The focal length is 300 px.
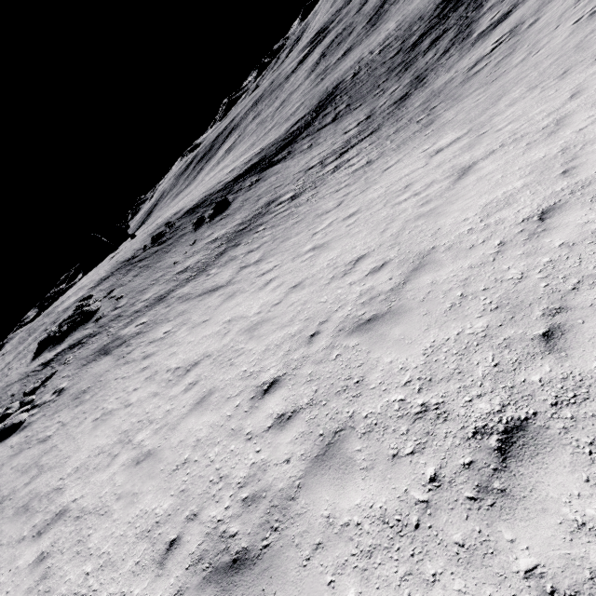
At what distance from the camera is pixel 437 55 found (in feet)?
71.6

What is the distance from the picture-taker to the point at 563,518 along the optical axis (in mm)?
2346

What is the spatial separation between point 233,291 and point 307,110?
1331 inches

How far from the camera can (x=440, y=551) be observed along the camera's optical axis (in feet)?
8.64

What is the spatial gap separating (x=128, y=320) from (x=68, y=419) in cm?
737

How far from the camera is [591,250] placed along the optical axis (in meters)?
4.06

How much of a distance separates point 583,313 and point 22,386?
80.1 feet

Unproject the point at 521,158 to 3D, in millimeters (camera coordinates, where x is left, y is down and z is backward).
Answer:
(-5379, -3358, -7188)

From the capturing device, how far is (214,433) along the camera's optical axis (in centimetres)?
593

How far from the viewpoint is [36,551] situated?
20.5ft

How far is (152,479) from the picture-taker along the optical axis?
19.4 ft

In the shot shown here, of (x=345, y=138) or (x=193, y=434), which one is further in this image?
(x=345, y=138)

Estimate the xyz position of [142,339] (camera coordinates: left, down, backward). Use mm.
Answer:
(7288, 1948, -14008)

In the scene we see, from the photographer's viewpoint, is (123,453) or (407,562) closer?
(407,562)

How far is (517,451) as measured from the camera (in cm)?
285

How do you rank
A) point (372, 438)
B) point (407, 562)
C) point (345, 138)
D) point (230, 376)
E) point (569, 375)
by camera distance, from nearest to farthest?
1. point (407, 562)
2. point (569, 375)
3. point (372, 438)
4. point (230, 376)
5. point (345, 138)

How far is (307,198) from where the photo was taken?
1870 cm

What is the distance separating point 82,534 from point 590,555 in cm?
783

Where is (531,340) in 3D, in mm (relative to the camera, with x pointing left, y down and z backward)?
(-2829, 514, -3613)

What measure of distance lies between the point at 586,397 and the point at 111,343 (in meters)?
18.4

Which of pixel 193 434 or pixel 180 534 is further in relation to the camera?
pixel 193 434

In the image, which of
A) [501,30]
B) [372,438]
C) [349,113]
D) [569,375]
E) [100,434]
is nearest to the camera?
[569,375]

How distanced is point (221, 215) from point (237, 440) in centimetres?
2505
